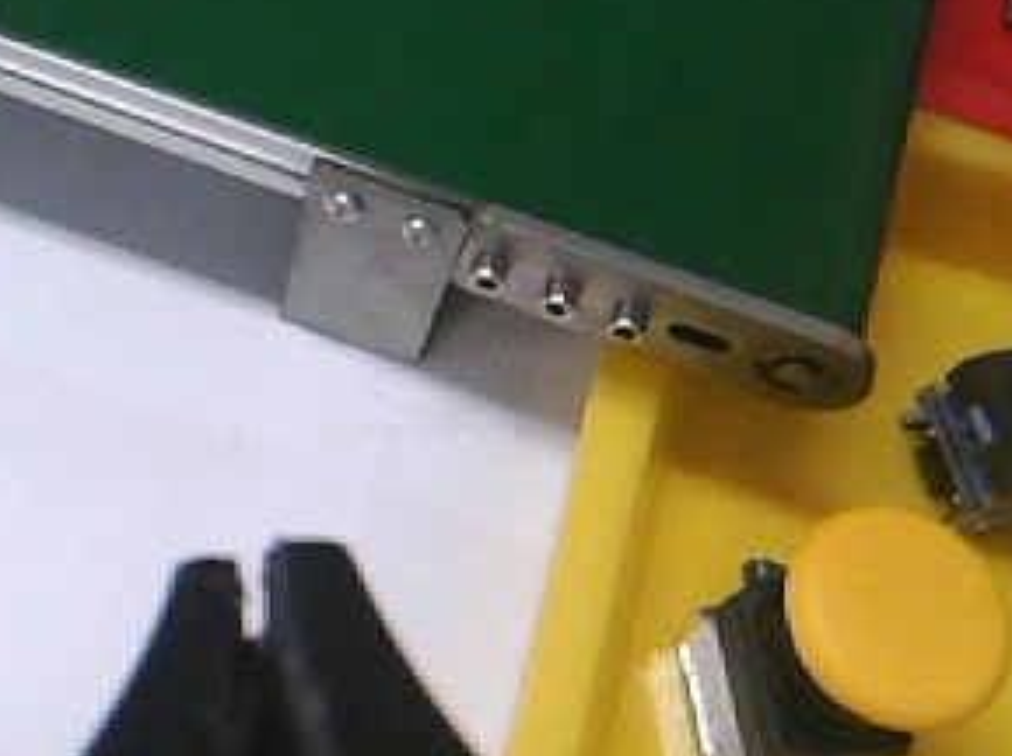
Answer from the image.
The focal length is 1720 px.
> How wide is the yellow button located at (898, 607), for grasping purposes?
about 4 cm
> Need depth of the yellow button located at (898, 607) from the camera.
about 29 cm
